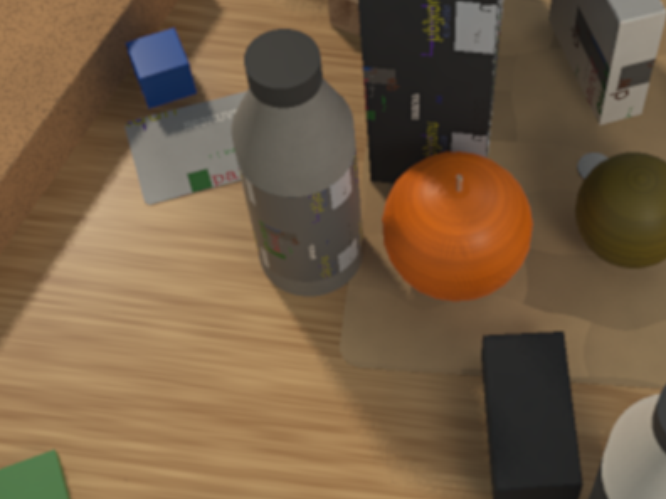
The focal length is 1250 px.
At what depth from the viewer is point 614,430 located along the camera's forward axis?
455mm

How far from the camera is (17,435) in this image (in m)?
0.587

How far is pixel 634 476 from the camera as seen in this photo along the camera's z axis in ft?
1.431

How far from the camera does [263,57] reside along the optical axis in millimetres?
493

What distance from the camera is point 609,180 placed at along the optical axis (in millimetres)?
572

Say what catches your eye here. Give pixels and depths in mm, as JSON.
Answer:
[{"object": "cube", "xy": [162, 68], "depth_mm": 654}, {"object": "box", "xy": [530, 419], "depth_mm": 548}, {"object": "ball", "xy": [633, 210], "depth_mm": 564}]

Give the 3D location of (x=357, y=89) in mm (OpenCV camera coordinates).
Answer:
(13, -86, 673)

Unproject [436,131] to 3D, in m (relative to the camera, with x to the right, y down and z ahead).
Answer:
(0.049, -0.056, 0.594)

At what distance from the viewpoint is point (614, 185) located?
569mm

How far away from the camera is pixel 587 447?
1.852ft

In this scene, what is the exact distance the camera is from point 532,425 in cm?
54.6
